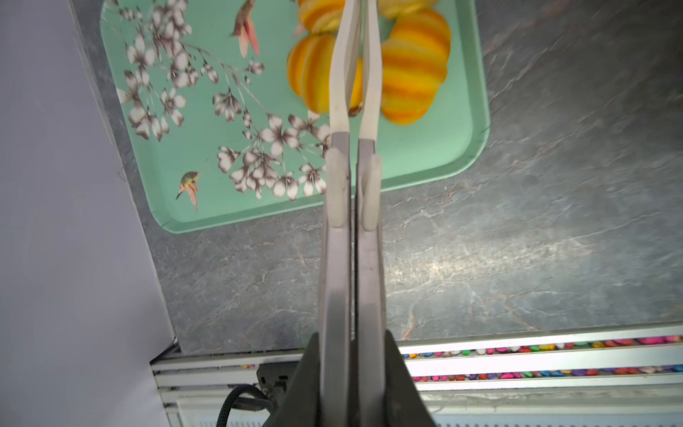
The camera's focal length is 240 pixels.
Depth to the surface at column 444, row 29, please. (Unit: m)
0.208

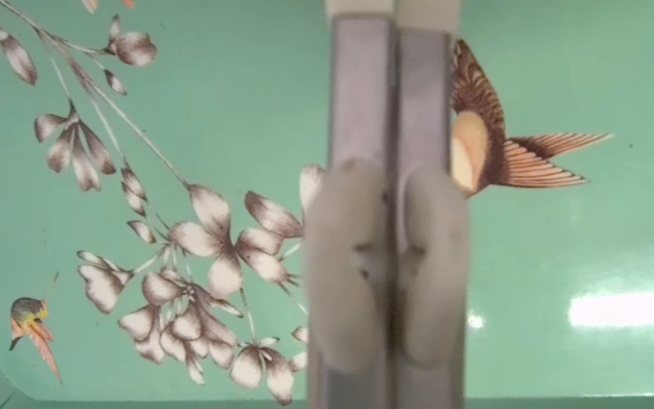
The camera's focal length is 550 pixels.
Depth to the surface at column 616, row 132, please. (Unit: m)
0.159

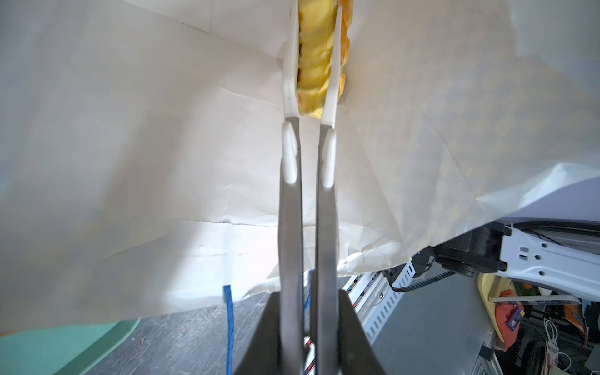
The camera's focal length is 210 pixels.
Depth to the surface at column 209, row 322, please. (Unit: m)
0.250

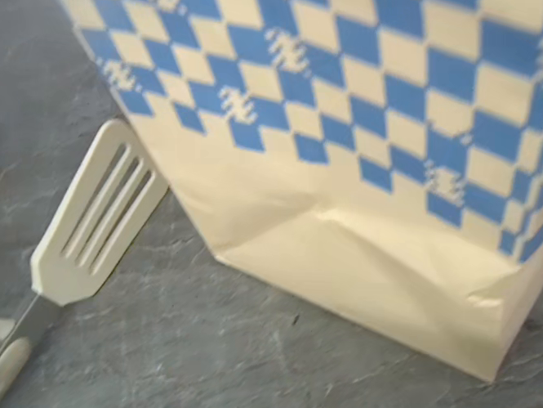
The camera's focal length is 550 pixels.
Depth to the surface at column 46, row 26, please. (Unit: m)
0.458

